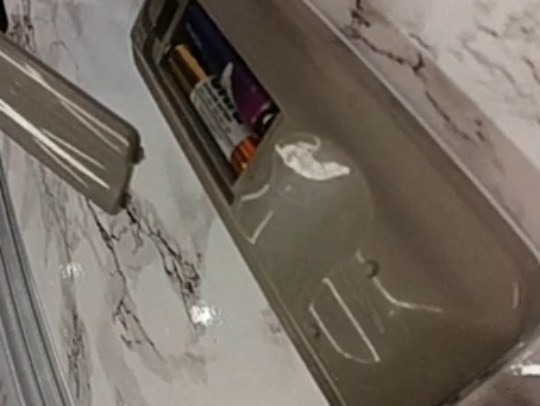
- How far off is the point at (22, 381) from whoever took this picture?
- 302mm
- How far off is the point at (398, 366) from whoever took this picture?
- 93mm
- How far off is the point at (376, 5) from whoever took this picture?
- 118mm
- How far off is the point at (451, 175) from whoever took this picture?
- 92mm
